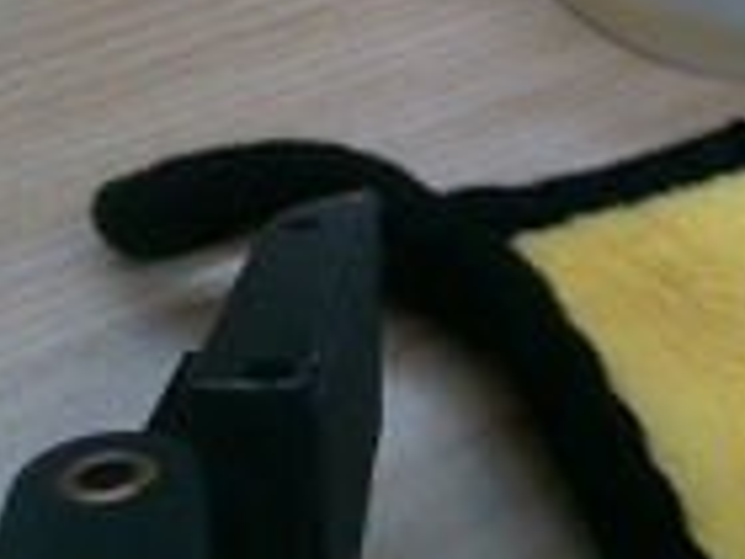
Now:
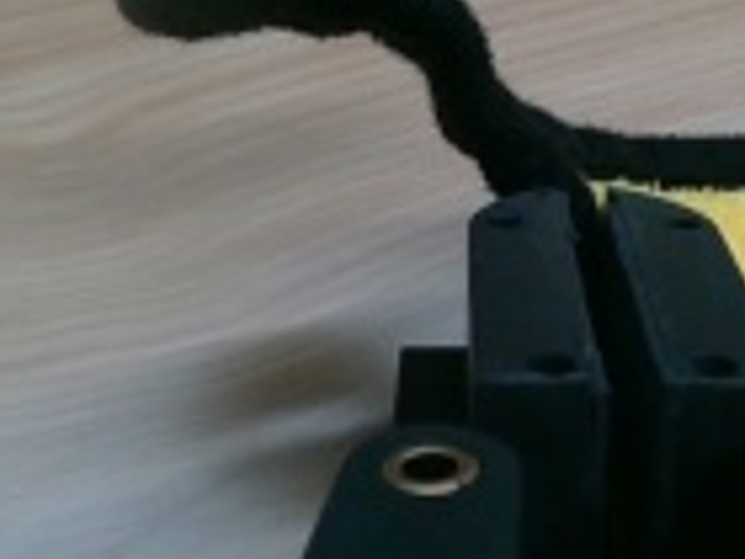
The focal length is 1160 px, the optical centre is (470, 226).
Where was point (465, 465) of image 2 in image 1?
on the gripper
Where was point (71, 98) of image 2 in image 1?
out of view
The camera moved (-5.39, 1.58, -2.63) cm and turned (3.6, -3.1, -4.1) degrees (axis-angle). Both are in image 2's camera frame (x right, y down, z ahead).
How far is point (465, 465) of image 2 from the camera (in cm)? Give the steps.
Same point in image 1: it moves with the camera, so can't triangulate
Depth by eye ≈ 7.1 cm
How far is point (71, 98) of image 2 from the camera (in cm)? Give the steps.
Same point in image 1: out of view, so can't triangulate
Depth by eye ≈ 15.6 cm
